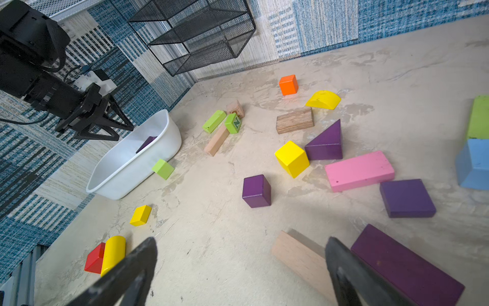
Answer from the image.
From the wrist camera view, how far is the wedge from the fingertips?
16.7 cm in a straight line.
How far does the pink bar at (358,171) sit from the gripper fingertips?
16.2 cm.
Looking at the gripper, is the long bar at (405,267) off to its left or its right?
Hmm, right.
Which way is the flat block from the gripper, left or right?
Right, I think.
How far am I from the cube, measured at the fingertips?
The fingertips are 12.5 cm from the cube.
How far does the hand need to go straight ahead to be even with the long bar at (405,267)?
Around 1.9 cm forward.
